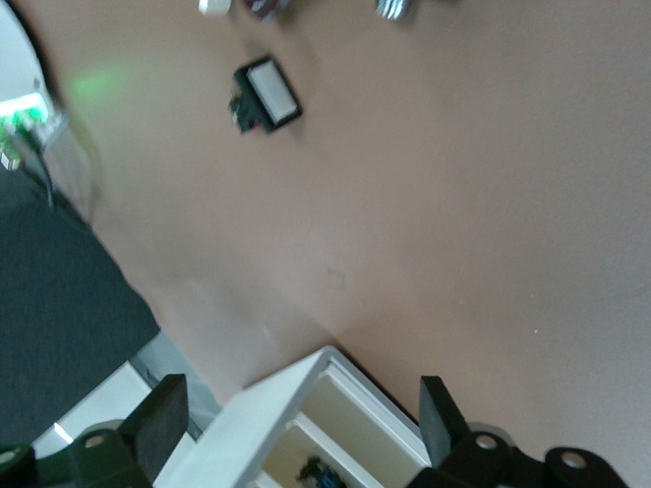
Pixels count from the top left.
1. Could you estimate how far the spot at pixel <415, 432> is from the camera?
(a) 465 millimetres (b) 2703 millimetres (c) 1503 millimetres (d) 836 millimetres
(a) 465 millimetres
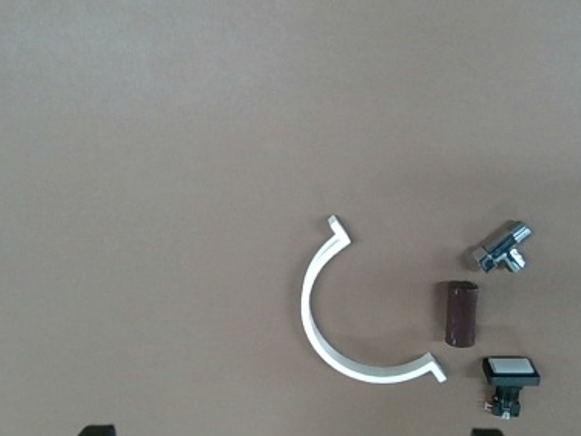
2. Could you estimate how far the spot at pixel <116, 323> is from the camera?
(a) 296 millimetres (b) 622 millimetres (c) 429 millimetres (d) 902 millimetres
(b) 622 millimetres
